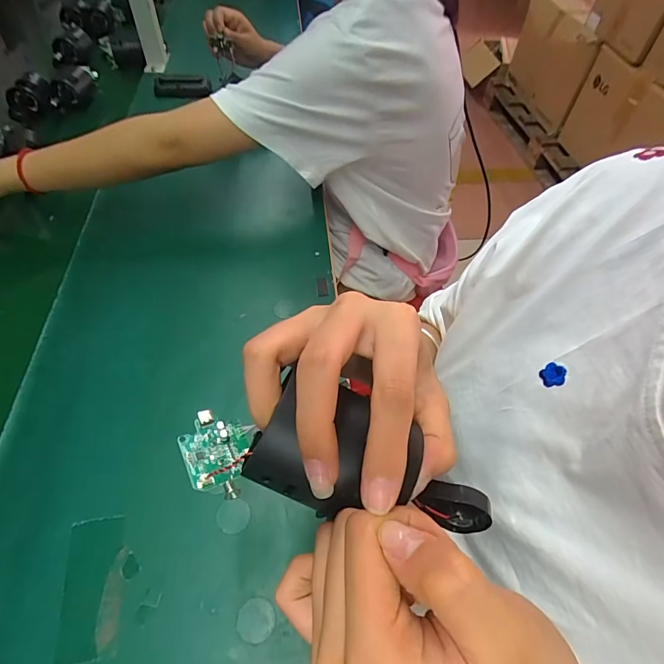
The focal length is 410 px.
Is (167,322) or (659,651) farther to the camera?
(167,322)

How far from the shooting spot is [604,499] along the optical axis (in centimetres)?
19.6

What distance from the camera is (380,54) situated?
20.11 inches

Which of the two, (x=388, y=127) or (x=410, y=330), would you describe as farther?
(x=388, y=127)

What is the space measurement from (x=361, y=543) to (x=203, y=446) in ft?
0.424

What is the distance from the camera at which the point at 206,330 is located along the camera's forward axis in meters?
0.502

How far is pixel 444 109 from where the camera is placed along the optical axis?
1.965 ft

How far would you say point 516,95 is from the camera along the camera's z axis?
2.416 meters

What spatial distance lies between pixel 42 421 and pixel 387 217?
574 mm

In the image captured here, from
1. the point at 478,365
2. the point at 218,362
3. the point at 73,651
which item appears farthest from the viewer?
the point at 218,362

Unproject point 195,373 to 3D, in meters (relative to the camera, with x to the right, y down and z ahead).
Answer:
(-0.152, 0.046, 0.457)

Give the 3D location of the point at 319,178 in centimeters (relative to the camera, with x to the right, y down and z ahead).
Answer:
(-1.8, -22.6, 60.0)

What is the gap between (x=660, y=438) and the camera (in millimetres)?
171

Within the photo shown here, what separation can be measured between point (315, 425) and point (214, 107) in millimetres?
486

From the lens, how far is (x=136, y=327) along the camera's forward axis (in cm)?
49.8

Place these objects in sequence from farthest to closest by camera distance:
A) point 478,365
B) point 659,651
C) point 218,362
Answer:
point 218,362, point 478,365, point 659,651

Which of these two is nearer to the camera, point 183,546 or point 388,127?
point 183,546

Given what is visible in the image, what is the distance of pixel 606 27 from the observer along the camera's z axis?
5.632 feet

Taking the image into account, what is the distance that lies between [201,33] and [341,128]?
384 millimetres

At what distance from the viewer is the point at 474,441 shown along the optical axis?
258 millimetres

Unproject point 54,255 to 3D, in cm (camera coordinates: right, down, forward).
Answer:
(-48.7, -13.5, 71.9)

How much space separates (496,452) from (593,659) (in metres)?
0.099

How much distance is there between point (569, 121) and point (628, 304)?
7.434 ft
